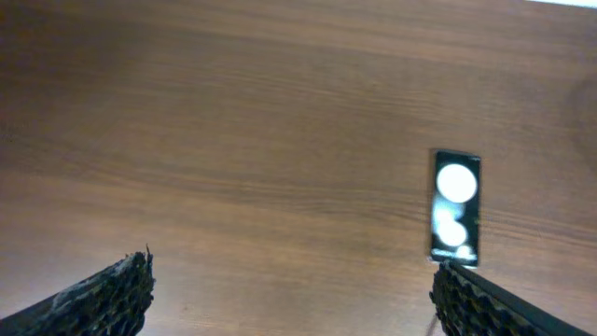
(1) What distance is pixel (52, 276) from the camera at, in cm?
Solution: 41.2 cm
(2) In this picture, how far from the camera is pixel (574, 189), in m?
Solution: 0.459 m
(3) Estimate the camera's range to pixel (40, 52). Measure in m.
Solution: 0.494 m
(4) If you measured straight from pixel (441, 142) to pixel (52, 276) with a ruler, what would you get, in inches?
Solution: 23.5 in
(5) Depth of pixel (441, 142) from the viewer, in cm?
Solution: 47.2 cm
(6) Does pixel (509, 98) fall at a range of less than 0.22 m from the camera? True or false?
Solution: false
